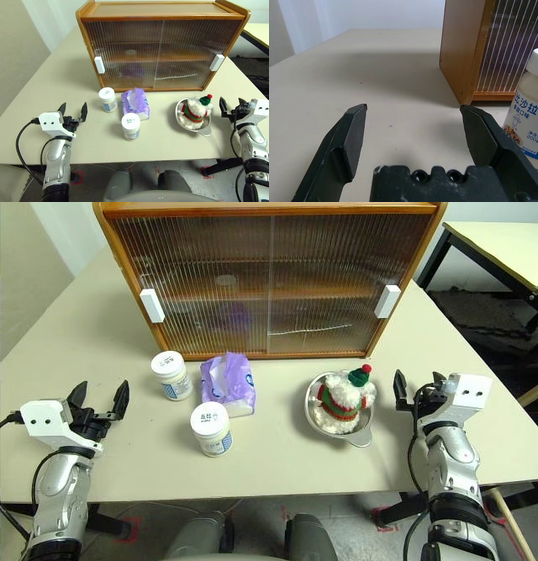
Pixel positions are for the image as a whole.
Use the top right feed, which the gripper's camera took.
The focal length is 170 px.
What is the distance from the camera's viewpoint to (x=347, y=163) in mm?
70

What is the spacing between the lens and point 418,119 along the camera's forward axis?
0.207 meters

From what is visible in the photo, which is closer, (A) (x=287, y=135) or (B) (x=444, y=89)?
(A) (x=287, y=135)

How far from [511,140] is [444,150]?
0.320ft

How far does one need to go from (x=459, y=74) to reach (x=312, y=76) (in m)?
0.269

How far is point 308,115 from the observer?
213 millimetres

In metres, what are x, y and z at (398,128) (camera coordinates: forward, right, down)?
(0.193, -0.006, 0.032)

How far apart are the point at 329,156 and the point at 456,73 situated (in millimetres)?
224

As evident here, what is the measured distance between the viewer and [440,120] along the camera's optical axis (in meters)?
0.205

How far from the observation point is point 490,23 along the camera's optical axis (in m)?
0.177

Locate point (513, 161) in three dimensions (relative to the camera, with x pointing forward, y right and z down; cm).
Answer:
(6.5, 4.4, 2.4)

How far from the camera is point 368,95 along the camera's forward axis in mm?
255

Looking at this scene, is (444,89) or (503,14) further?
(444,89)

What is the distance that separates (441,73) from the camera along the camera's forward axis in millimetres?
326

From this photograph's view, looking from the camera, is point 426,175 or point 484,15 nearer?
point 426,175

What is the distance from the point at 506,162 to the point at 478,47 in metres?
0.155

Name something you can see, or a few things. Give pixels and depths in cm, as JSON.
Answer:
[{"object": "bottle", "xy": [525, 121], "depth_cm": 14.2}]

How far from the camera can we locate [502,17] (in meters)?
0.182
